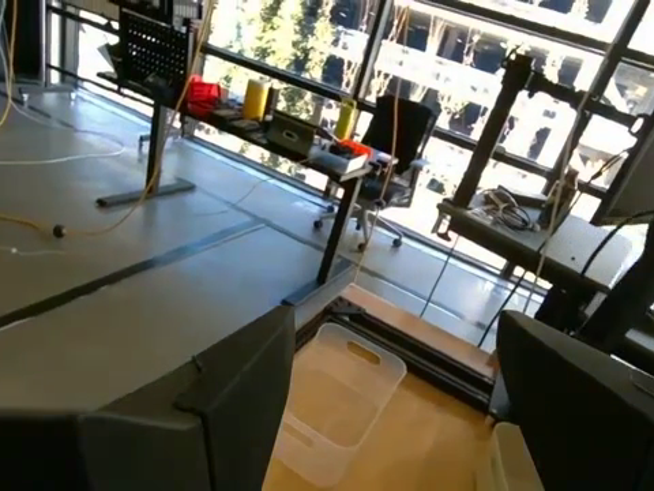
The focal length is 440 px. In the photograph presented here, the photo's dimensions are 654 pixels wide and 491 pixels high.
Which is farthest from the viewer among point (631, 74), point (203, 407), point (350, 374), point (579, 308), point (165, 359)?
point (631, 74)

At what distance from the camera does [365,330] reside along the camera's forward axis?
78.8 cm

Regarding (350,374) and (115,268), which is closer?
(350,374)

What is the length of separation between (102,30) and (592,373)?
4.505 meters

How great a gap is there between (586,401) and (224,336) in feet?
6.695

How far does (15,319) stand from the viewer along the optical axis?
176.1 cm

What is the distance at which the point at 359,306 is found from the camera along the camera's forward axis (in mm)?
850

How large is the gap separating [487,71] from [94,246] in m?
2.733

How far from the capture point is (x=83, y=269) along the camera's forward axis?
215.5cm

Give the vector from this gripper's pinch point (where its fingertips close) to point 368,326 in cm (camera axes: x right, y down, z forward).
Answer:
(6.0, 12.9, 69.7)

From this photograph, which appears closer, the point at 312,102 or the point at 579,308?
the point at 579,308

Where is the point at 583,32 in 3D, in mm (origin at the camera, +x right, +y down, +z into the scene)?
(1671, -1388, 2756)

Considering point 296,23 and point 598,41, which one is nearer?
point 598,41

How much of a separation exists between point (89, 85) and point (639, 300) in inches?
182.86

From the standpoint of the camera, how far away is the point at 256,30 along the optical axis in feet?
11.840

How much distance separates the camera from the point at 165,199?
3.058 meters

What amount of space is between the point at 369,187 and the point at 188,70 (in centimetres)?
126.3

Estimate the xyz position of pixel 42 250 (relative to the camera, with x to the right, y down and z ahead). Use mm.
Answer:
(-1371, 24, 2195)

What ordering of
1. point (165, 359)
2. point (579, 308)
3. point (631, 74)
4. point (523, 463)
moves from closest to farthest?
point (523, 463) → point (579, 308) → point (165, 359) → point (631, 74)

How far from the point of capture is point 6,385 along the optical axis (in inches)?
58.76

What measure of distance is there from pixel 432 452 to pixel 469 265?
2927mm

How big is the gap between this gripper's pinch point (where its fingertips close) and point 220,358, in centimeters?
4.7

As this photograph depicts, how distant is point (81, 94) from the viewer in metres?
4.220

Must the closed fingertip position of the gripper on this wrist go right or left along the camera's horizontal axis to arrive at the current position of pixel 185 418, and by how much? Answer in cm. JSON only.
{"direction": "left", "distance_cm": 3.5}

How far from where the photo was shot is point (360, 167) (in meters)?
2.155

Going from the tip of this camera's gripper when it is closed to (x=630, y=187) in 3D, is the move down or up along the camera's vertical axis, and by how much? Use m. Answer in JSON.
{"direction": "up", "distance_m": 0.133}

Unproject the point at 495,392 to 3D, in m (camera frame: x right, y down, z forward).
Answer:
(0.281, 0.245, 0.715)
